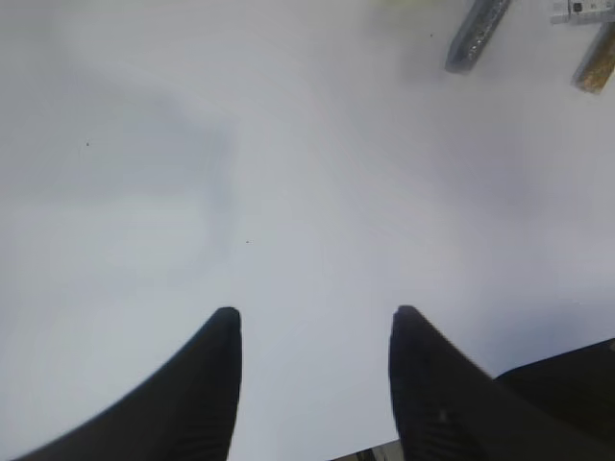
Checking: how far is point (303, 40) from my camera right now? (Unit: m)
Approximately 0.293 meters
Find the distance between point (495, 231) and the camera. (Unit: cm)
Approximately 31.4 centimeters
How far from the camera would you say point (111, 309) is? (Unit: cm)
Approximately 30.3 centimeters
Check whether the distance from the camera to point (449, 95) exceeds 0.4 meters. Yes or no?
No
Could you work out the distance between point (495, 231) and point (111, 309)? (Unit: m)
Approximately 0.254 meters
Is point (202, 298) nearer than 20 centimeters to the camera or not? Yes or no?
No
